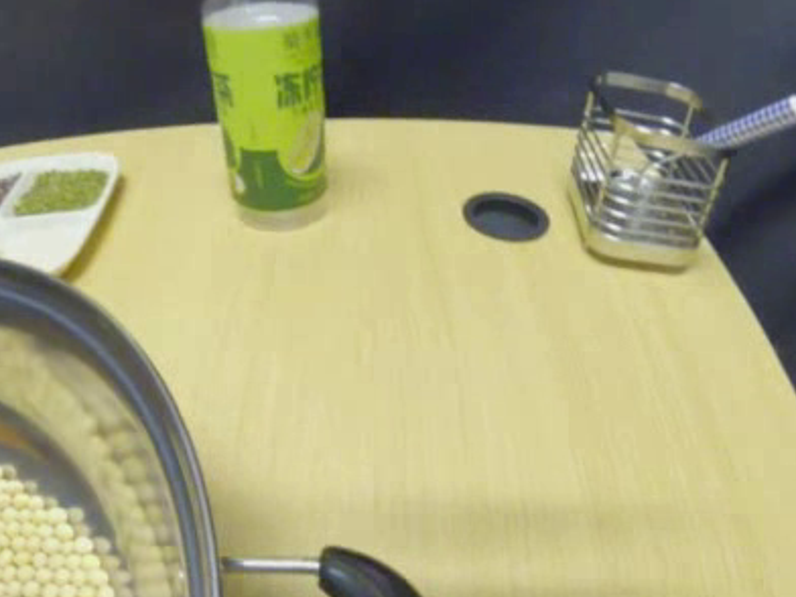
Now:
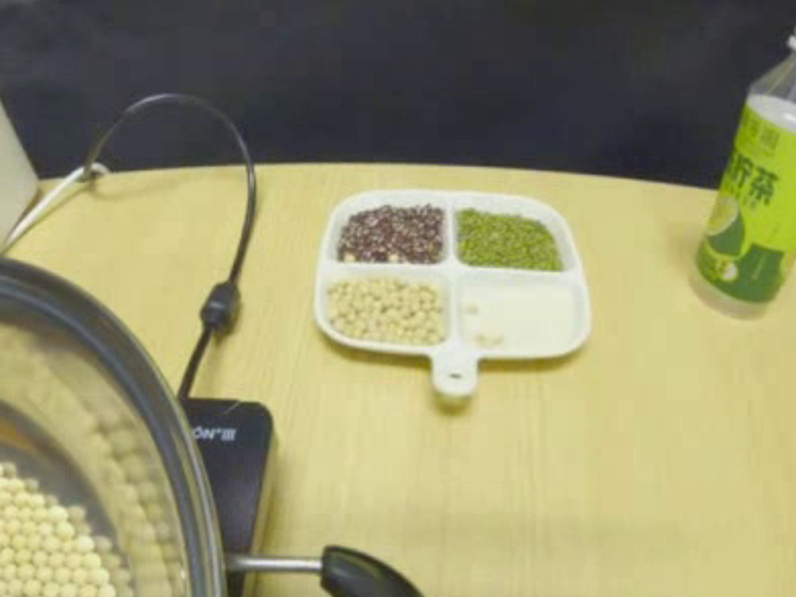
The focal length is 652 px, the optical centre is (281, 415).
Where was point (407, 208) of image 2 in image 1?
[0, 177]
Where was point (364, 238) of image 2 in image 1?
out of view
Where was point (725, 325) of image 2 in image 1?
[257, 239]
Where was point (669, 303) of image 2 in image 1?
[200, 226]
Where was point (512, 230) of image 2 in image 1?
[74, 182]
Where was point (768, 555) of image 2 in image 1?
hidden
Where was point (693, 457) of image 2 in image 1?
hidden
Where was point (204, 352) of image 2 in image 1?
out of view
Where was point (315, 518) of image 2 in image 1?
out of view
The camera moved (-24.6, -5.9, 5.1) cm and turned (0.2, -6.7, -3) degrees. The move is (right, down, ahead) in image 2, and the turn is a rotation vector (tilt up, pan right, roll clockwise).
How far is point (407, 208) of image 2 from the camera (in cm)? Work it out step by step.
In image 1: (0, 177)
Lens distortion: too large to triangulate
Depth by eye ≈ 43.0 cm
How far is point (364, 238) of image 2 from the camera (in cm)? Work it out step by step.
In image 1: out of view, so can't triangulate
Depth by eye ≈ 41.0 cm
